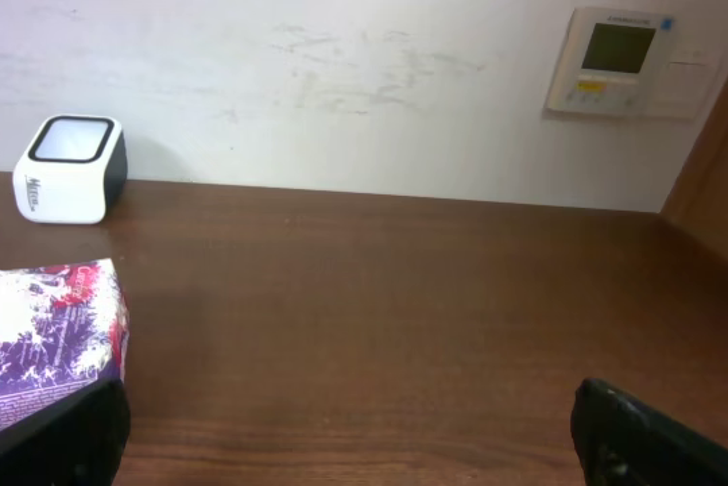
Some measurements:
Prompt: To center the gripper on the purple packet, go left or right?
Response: Left.

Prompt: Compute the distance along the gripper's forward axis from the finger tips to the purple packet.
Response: Around 118 mm.

